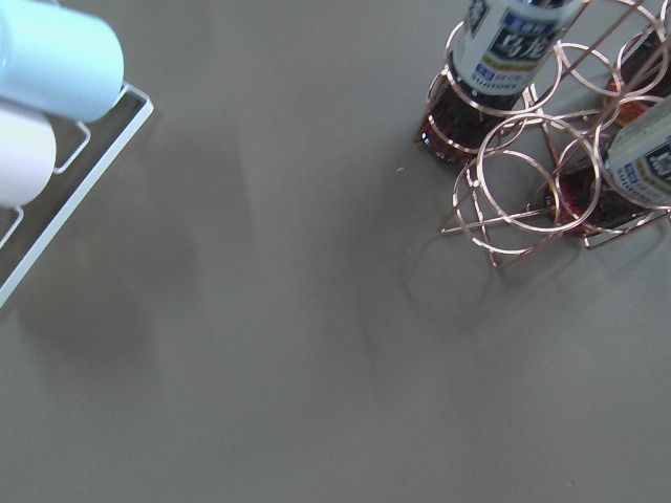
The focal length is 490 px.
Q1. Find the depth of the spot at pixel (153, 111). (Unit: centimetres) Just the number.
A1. 48.5

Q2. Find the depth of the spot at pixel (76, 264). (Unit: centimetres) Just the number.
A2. 43.5

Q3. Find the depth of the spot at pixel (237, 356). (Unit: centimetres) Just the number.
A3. 41.6

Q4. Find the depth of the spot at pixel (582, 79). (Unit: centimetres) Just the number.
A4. 49.5

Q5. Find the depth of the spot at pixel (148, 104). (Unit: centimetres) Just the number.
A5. 48.5

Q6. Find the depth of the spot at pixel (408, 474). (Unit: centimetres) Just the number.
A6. 39.3

